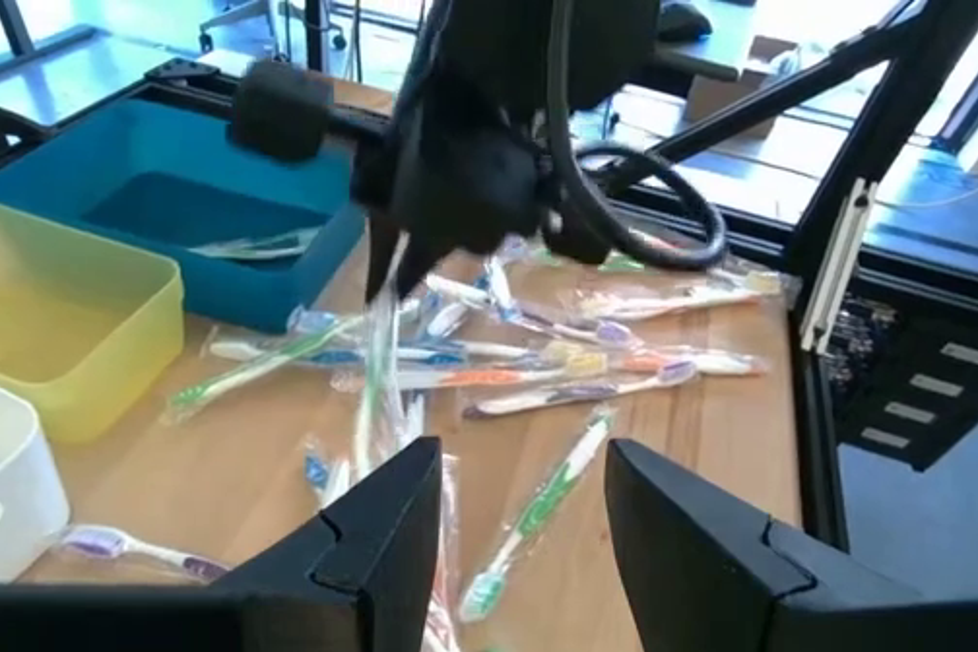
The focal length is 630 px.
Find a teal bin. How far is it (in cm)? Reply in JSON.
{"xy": [140, 177], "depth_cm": 60.4}
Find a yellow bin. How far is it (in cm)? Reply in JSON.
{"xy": [28, 297], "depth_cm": 47.2}
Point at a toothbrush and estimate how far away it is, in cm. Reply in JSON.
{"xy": [482, 598], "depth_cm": 34.2}
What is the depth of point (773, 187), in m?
2.471
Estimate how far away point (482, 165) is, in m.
0.236
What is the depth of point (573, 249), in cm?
31.0
